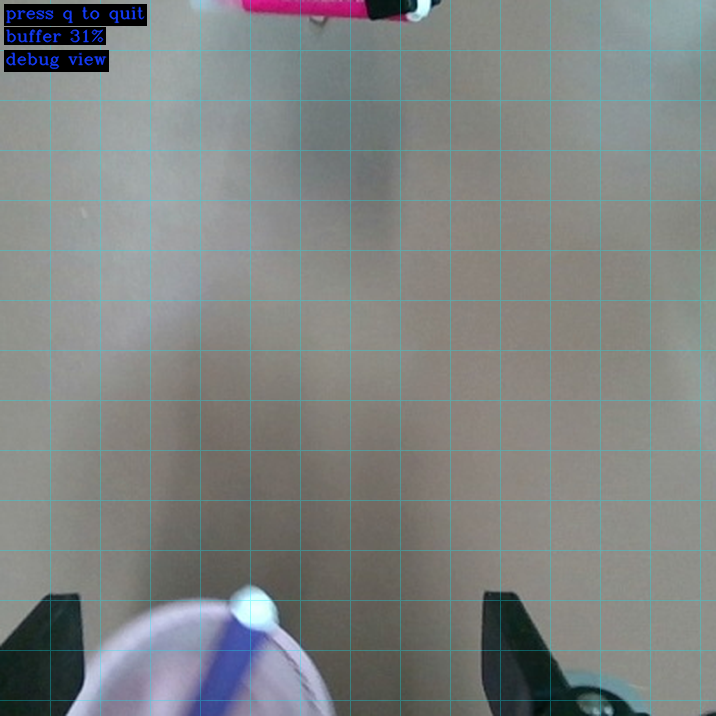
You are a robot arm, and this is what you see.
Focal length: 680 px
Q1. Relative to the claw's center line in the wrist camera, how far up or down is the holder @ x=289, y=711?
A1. I'd say 83 mm down.

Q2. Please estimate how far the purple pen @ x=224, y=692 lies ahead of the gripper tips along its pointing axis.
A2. That'd be 82 mm.

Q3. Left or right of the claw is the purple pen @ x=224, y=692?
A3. The purple pen @ x=224, y=692? left.

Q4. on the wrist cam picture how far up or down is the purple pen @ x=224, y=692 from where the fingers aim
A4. That's 73 mm down, gripper frame.

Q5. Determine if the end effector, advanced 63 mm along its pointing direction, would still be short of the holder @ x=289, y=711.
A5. Yes

